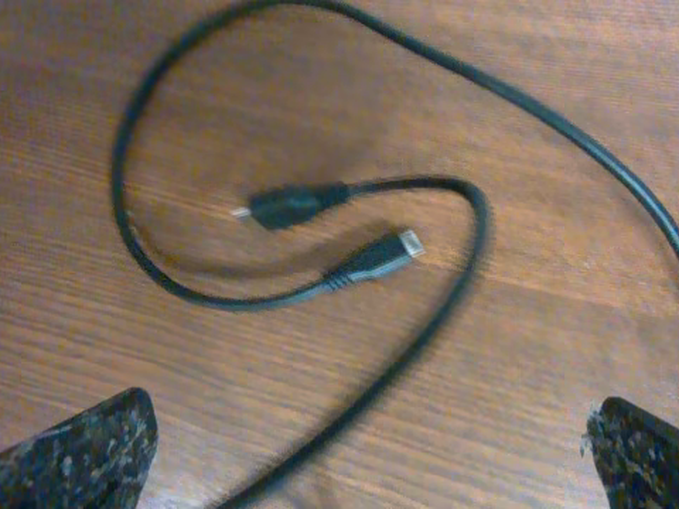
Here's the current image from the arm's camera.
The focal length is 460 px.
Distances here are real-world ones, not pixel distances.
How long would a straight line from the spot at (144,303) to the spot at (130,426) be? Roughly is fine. 6 inches
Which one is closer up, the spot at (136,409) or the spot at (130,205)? The spot at (136,409)
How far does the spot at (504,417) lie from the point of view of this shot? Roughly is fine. 7 inches
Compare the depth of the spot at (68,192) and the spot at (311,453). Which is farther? The spot at (68,192)
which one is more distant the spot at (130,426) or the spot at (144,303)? The spot at (144,303)
